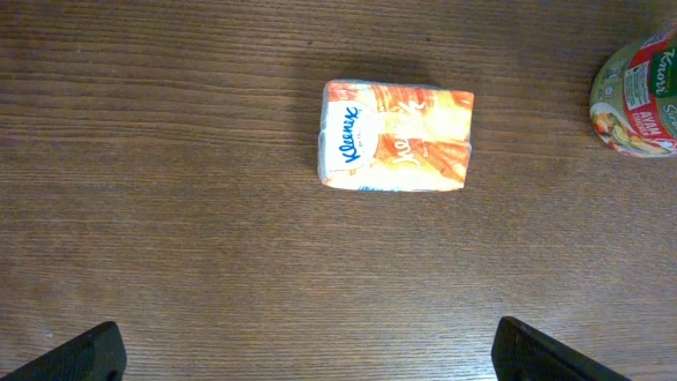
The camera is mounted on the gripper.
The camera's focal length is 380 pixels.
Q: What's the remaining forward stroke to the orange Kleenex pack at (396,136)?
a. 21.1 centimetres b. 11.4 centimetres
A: b
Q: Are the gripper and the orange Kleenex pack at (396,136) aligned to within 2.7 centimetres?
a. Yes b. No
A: b
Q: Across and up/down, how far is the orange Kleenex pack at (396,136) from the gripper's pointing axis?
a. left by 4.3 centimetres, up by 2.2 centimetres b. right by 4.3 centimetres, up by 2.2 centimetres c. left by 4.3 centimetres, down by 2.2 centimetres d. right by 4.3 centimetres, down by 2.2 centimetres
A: b
